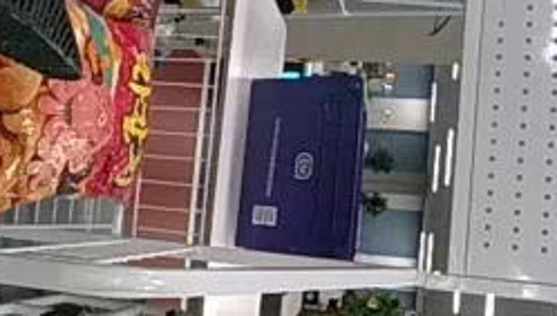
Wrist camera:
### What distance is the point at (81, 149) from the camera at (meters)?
0.349 m

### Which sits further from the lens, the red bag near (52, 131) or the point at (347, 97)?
the point at (347, 97)

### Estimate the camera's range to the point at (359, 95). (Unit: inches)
52.6 in

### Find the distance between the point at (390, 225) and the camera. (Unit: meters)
7.695 m

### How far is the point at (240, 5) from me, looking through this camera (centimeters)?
130.0 cm

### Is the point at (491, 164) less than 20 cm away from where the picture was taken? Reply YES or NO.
NO

